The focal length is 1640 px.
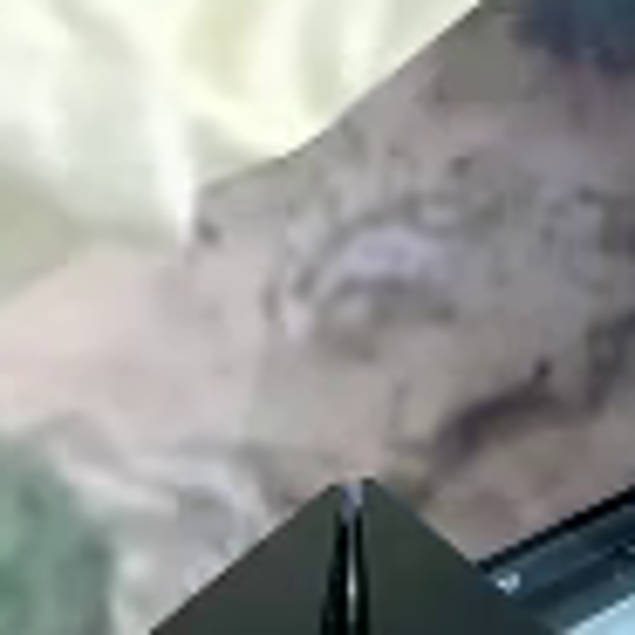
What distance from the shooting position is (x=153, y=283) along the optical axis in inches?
18.69

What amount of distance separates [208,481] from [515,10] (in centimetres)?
19.4

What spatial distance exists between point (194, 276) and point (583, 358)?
0.499ft

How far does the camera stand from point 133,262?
471mm

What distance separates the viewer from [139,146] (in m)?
0.457

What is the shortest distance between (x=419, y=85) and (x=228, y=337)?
109mm

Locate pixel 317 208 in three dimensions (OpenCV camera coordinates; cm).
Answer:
(0.0, -3.4, 50.6)

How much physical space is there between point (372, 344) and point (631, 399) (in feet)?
0.364

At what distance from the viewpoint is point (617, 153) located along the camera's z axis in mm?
574

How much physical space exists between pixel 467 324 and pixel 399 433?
0.146ft

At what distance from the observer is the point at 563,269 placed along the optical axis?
21.97 inches

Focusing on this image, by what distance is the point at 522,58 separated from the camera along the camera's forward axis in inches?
21.73

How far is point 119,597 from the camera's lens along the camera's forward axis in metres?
0.464

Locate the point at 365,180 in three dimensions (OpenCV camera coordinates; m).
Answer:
(0.015, -0.043, 0.515)

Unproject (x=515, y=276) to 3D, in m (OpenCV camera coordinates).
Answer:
(0.066, -0.014, 0.547)

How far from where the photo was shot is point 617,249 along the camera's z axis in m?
0.572

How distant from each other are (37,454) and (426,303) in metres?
0.140

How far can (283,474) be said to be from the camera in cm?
49.5
